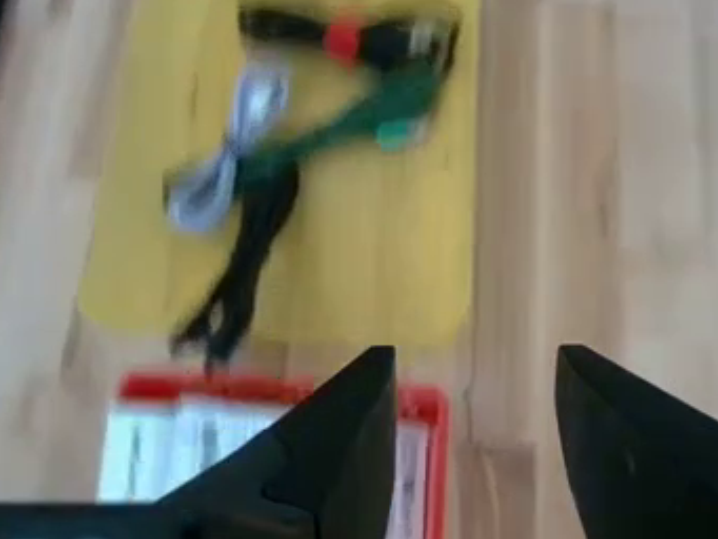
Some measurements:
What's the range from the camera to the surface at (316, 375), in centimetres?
About 36.3 cm.

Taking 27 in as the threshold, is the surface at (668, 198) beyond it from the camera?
No.

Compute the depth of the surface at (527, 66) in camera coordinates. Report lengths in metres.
About 0.390 m.

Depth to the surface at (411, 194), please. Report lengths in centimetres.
About 38.2 cm.

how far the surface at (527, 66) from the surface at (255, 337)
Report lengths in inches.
About 8.6 in.

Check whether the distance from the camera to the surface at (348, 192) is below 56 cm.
Yes.

